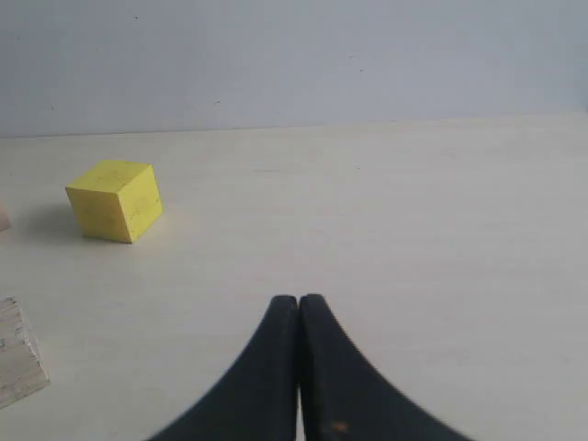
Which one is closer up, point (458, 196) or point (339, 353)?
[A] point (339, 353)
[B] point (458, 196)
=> A
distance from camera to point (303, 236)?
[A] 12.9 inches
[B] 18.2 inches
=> B
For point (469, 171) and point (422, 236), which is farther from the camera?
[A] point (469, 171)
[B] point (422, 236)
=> A
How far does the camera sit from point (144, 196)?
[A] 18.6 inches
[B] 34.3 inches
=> A
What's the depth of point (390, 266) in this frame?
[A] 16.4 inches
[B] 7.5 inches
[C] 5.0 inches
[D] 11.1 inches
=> A
